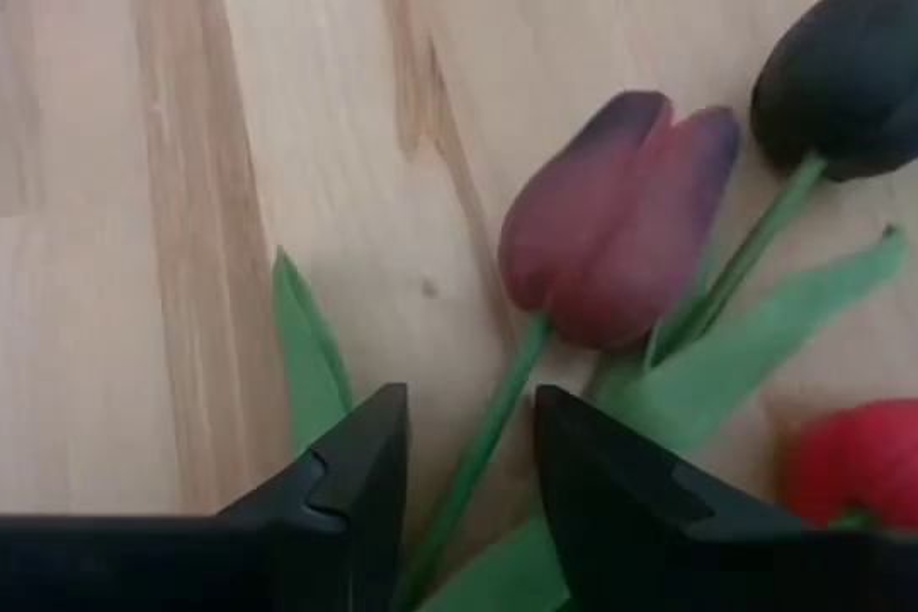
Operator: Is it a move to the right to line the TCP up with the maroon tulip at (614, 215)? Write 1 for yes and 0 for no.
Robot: 1
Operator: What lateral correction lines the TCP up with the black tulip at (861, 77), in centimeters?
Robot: right: 6.7
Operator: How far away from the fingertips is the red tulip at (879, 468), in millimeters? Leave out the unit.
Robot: 67
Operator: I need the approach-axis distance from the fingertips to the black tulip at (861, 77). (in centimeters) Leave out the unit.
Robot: 0.9
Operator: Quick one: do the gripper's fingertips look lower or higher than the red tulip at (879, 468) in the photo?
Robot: higher
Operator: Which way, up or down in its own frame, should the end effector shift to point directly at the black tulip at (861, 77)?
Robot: up
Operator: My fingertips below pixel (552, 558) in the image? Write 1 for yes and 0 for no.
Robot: 0
